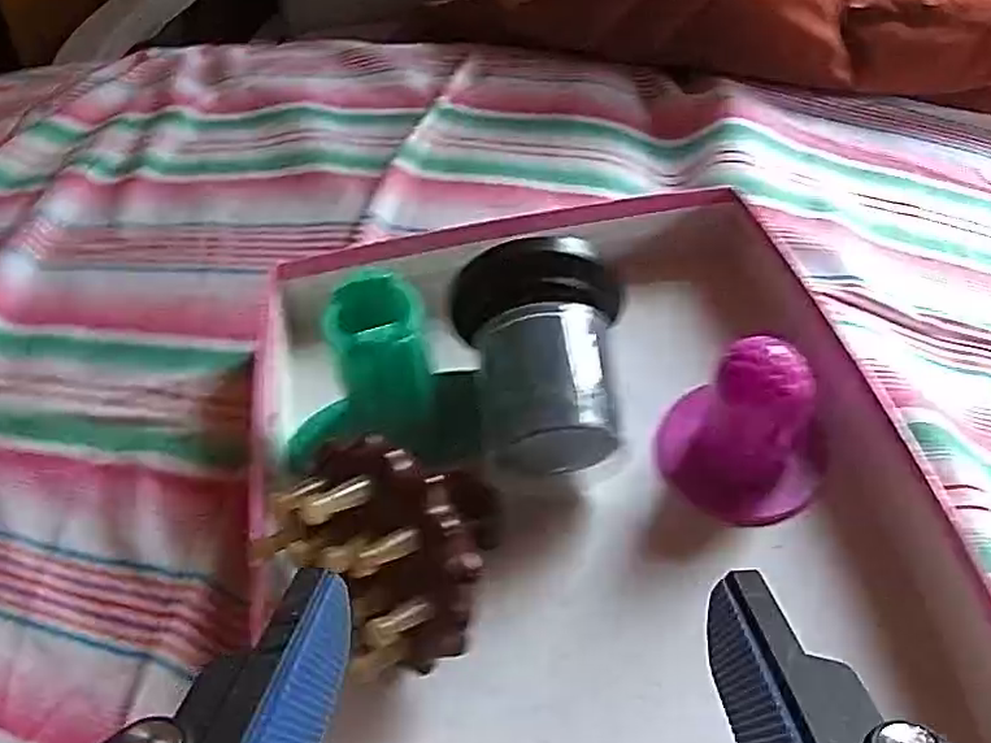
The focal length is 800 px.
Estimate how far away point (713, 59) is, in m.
0.42
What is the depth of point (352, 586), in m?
0.19
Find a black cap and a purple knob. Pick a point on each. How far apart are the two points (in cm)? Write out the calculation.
Black cap: pixel (537, 281), depth ≈ 24.7 cm
Purple knob: pixel (746, 435), depth ≈ 23.2 cm
Offset in the image plane ≈ 7.8 cm
Depth offset = 24.7 - 23.2 = 1.5 cm
Total distance = √(offset in the image plane² + depth offset²) = √(7.8² + 1.5²) = 7.9 cm
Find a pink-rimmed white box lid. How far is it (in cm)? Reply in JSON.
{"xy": [885, 435], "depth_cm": 22.8}
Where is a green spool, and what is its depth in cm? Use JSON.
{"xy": [383, 361], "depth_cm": 22.4}
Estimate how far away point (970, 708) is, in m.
0.19
